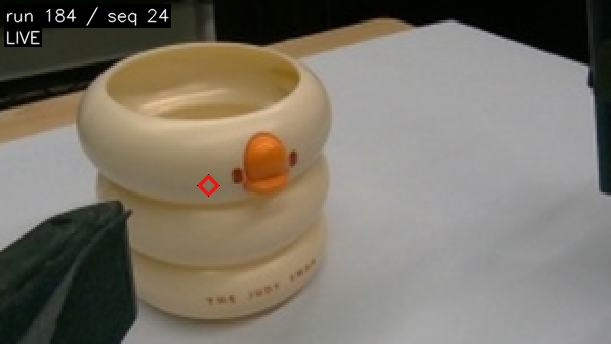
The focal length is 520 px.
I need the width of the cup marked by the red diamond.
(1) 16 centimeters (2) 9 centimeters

2

